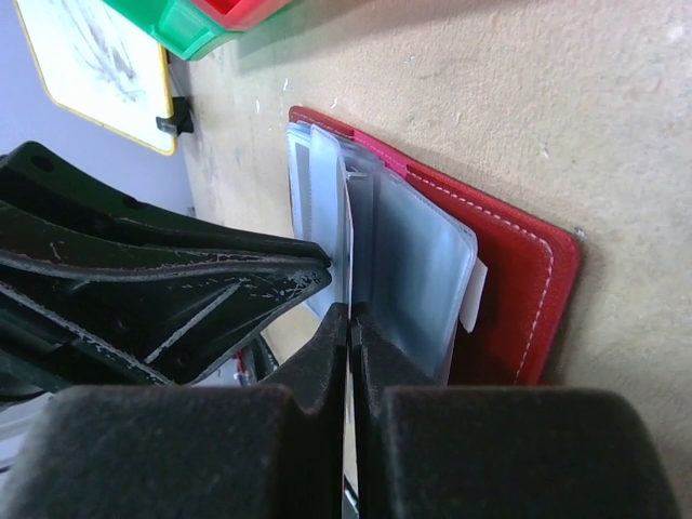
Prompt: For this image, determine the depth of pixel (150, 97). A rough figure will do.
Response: 18 in.

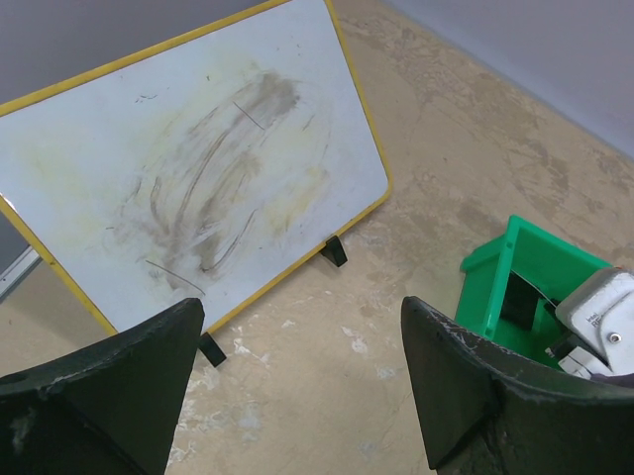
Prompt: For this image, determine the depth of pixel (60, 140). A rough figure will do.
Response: 10 in.

